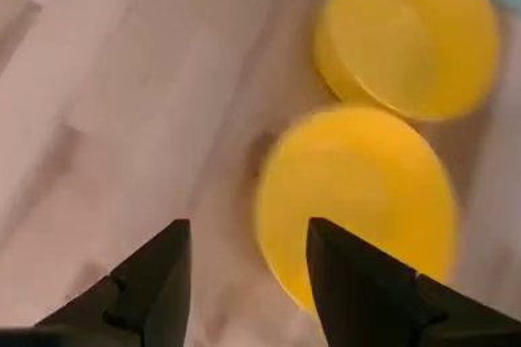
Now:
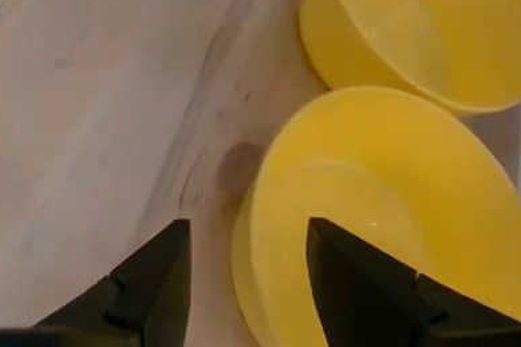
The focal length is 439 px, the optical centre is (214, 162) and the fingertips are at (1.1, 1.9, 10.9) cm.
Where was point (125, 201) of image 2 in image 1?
[184, 174]
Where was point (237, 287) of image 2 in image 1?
[255, 227]
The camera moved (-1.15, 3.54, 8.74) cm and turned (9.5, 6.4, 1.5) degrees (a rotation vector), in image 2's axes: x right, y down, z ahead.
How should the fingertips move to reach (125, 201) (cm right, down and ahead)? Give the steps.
In image 1: (184, 174)
Lens distortion: small
Without the rotation = (184, 174) rotated by (-9.5, -6.4, -1.5) degrees = (134, 250)
Disparity in y = 250 - 201 = 49 px
Pixels from centre = 250 - 162 = 88 px
Depth = (focal length * move down - pixels from centre * move ahead) / disparity = (439 * 3.54 - 88 * 8.74) / 49 = (1554.06 - 769.12) / 49 = 784.94 / 49 = 16.0 cm
Right of the camera = (x - centre x) * depth / focal length = (125 - 214) * 16.0 / 439 = -3.2 cm
Down from the camera = (y - centre y) * depth / focal length = (201 - 162) * 16.0 / 439 = 1.4 cm
From the fingertips = (right, down, depth) - fingertips = (-3.2, 1.4, 16.0) - (1.1, 1.9, 10.9) = (-4.3, -0.5, 5.1) cm
Between the fingers? no
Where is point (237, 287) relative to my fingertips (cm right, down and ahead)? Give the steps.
In image 1: (255, 227)
Lens distortion: small
Without the rotation = (255, 227) rotated by (-9.5, -6.4, -1.5) degrees = (209, 303)
Disparity in x = 209 - 237 = -28 px
Pixels from centre = 209 - 214 = -5 px
Depth = (focal length * move right - pixels from centre * move ahead) / disparity = (439 * (-1.15) - (-5) * 8.74) / (-28) = (-504.85 - (-43.7)) / (-28) = -461.15 / (-28) = 16.5 cm
Right of the camera = (x - centre x) * depth / focal length = (237 - 214) * 16.5 / 439 = 0.9 cm
Down from the camera = (y - centre y) * depth / focal length = (287 - 162) * 16.5 / 439 = 4.7 cm
From the fingertips = (right, down, depth) - fingertips = (0.9, 4.7, 16.5) - (1.1, 1.9, 10.9) = (-0.2, 2.8, 5.6) cm
Between the fingers? no
